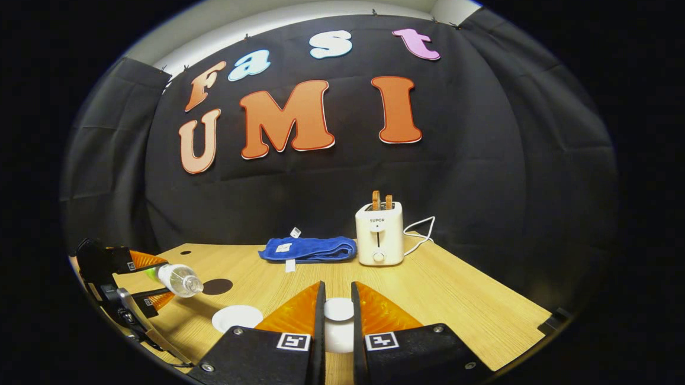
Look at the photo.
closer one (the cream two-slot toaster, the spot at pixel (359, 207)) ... The cream two-slot toaster.
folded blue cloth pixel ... (308, 248)
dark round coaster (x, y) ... (217, 286)
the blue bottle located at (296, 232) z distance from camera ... No blue bottle visible.
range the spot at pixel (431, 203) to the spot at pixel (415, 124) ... 12.4 inches.
